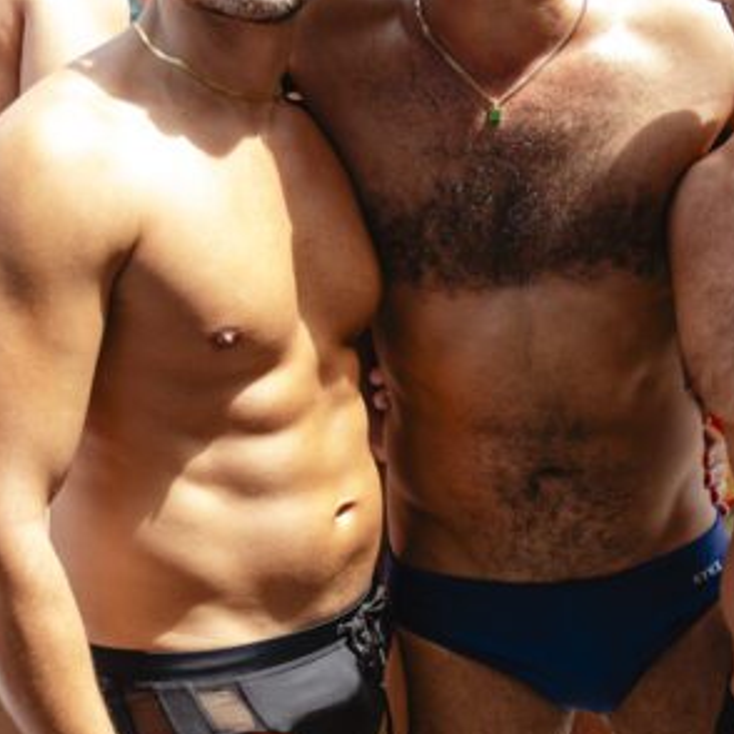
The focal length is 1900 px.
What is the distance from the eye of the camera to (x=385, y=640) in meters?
2.69

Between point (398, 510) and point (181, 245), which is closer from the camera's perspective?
point (181, 245)

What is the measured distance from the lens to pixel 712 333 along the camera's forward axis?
2468 mm

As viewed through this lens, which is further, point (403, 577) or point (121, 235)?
point (403, 577)

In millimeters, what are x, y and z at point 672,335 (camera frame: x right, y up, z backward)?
(436, 44, -2691)

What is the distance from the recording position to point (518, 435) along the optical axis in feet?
8.81

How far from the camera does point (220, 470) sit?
247 cm

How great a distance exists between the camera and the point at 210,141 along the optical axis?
2.49 metres

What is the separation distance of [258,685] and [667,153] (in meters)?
0.91

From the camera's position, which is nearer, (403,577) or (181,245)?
(181,245)

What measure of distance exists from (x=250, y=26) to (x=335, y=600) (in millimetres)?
777

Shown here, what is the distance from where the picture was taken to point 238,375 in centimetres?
246

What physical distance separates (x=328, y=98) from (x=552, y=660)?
0.87 m

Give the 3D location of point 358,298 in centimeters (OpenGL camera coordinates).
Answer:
(-1, 9, -260)

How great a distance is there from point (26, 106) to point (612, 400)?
907 mm

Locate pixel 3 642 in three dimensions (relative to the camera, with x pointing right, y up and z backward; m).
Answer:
(-0.43, -0.33, -2.32)

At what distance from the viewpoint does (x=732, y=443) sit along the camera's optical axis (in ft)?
8.15

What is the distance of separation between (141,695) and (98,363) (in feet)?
1.44

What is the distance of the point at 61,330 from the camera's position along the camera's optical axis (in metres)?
2.29

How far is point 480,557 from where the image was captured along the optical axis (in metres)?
2.76

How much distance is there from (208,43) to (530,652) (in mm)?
975
